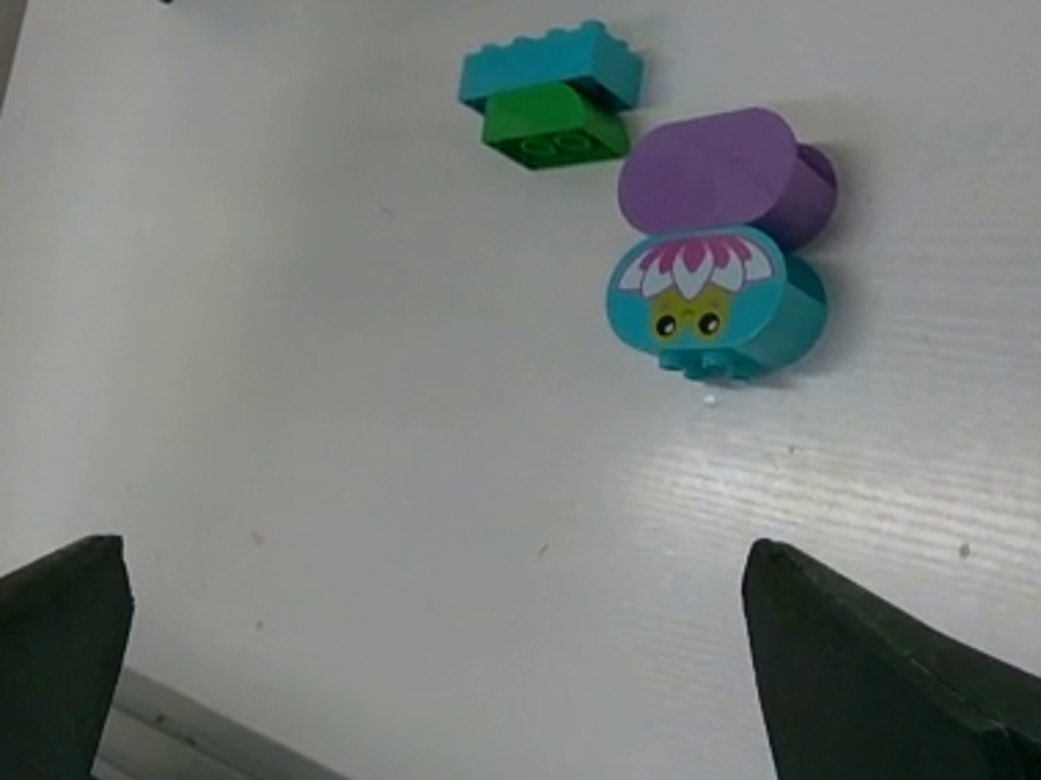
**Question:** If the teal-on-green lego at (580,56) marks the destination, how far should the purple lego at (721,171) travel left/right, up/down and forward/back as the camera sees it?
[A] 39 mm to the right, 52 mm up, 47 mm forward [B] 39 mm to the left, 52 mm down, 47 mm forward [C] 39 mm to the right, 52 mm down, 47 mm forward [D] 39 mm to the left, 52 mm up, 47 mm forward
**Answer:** [D]

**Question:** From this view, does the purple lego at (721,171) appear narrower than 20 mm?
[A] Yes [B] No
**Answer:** [B]

